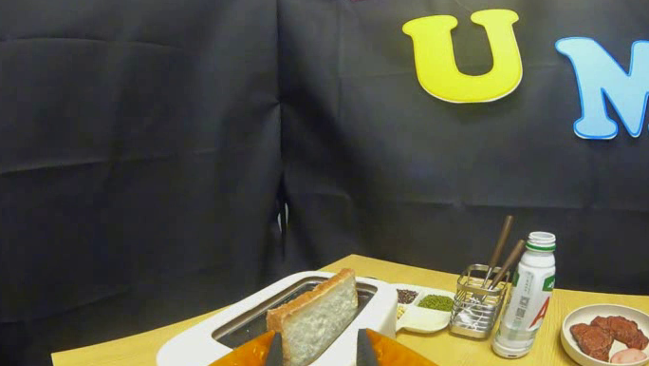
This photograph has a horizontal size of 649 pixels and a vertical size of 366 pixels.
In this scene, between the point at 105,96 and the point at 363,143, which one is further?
the point at 363,143

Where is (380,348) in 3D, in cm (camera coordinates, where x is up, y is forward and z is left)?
(-8.1, 11.6, -2.5)

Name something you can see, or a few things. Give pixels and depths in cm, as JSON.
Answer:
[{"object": "bread slice", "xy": [317, 317], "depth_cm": 17.9}]

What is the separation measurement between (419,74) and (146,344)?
913 mm

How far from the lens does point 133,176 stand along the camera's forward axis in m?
0.683

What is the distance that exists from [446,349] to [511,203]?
1.432ft

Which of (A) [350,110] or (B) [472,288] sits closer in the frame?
(B) [472,288]

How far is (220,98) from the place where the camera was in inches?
34.28

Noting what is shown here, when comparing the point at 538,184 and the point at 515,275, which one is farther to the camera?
the point at 538,184

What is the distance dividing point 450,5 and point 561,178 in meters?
0.606

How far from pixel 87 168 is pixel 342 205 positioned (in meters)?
0.714

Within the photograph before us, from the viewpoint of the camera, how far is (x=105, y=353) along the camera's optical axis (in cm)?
31.8

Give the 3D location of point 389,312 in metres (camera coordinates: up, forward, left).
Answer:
(-0.116, 0.222, -0.052)

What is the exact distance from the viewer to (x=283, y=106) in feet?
3.405

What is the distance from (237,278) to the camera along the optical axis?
0.916 metres

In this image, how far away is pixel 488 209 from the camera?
669 mm

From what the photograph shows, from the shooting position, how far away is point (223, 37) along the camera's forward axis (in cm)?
85.9

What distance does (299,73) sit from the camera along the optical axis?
0.984 m
